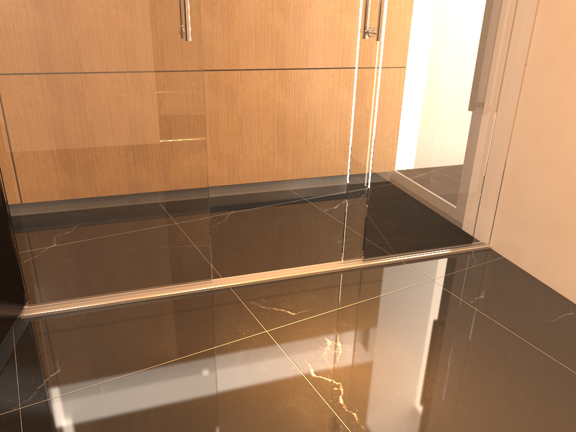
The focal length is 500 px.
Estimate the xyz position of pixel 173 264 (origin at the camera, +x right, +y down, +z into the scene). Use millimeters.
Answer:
(-570, 242, 2486)

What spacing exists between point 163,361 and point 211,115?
1.93m

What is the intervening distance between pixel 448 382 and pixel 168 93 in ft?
5.48

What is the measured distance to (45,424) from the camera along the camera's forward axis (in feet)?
5.71

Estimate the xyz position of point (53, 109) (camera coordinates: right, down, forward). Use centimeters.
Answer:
(-96, -43, 204)

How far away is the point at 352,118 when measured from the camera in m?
2.50

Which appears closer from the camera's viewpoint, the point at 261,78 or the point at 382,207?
the point at 382,207

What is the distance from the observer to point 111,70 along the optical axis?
2.06m

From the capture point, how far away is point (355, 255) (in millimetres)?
2822

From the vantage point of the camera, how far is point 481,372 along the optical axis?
2.04 metres

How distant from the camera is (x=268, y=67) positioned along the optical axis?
3.48 metres

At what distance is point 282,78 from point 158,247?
1.69 meters

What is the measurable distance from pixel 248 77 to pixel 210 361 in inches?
82.5

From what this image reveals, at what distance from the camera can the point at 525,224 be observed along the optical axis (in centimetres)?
280

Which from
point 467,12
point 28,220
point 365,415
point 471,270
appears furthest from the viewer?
point 471,270

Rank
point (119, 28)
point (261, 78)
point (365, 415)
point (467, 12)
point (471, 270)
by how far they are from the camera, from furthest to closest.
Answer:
point (261, 78) > point (471, 270) > point (467, 12) > point (119, 28) > point (365, 415)

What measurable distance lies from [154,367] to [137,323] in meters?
0.33

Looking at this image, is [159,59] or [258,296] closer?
[159,59]

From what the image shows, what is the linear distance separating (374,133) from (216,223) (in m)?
1.30

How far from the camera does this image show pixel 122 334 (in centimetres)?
221

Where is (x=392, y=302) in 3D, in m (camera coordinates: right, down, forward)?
(0.52, 0.44, 2.50)

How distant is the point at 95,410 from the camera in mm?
1803

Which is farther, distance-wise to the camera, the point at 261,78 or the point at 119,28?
the point at 261,78
